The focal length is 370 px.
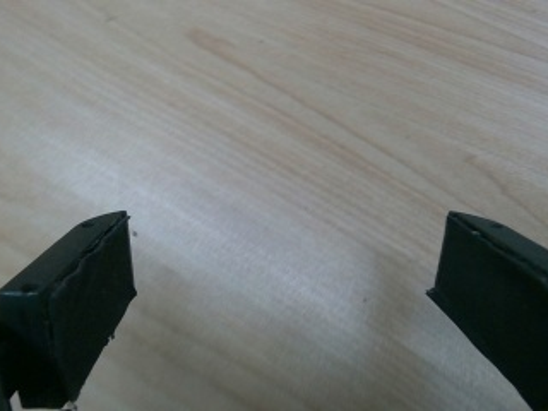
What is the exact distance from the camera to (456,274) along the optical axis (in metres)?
0.088

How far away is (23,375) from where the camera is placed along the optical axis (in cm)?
6.1

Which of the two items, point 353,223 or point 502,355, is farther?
point 353,223

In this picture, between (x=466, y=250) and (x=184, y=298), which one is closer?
(x=466, y=250)

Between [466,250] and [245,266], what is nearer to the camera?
[466,250]

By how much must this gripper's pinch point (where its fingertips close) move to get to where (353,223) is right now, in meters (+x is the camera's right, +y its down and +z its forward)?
(0.024, 0.000, 0.014)

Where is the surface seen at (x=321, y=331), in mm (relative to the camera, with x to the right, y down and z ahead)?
(14, 39, 115)

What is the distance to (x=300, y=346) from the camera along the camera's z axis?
113 mm

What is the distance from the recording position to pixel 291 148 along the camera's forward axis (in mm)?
135

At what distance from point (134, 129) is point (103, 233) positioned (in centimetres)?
6.9

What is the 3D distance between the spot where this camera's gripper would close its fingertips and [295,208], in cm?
1.7

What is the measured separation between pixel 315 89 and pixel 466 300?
92 mm

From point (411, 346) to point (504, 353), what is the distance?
0.136ft

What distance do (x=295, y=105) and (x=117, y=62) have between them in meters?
0.073

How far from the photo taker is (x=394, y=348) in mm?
114

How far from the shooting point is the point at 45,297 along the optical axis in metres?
0.058

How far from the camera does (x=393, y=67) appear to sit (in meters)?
0.148

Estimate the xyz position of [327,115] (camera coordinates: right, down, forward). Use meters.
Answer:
(0.020, -0.033, 0.140)

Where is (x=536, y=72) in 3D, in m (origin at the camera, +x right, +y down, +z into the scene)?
(0.102, -0.051, 0.149)

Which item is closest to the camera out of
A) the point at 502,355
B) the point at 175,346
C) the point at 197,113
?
the point at 502,355

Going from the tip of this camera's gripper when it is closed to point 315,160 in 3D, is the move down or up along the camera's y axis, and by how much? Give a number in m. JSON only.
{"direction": "up", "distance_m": 0.023}

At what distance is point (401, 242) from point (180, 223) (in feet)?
0.242

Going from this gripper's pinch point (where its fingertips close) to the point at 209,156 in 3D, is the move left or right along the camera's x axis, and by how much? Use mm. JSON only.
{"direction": "left", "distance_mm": 26}

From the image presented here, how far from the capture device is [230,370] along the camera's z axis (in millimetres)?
110

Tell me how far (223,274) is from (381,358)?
5.4 centimetres

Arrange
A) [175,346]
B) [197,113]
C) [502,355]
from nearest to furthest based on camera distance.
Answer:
1. [502,355]
2. [175,346]
3. [197,113]

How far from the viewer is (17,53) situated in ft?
0.477
